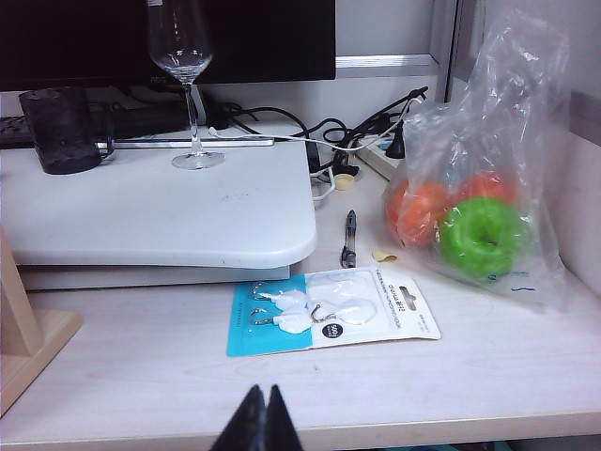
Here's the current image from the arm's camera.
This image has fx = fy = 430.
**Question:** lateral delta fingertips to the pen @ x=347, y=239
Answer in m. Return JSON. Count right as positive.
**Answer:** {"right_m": 0.051}

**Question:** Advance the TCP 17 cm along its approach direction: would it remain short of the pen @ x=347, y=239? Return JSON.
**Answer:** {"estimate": true}

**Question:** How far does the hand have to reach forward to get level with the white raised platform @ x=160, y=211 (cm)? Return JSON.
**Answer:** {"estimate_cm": 33.4}

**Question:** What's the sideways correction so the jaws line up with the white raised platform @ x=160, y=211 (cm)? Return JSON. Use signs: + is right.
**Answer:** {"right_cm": -15.5}

